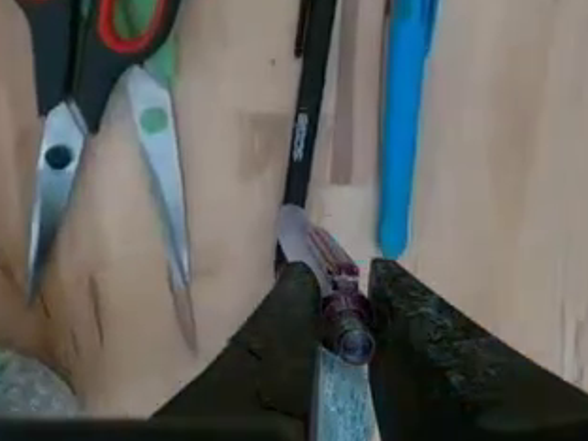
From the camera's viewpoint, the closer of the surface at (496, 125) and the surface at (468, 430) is the surface at (468, 430).
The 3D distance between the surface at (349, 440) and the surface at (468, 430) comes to 21.9 cm.
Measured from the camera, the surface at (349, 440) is 27.0 cm away.
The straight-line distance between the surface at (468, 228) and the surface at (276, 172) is 9.1 cm.
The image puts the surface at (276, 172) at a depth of 26.1 cm.
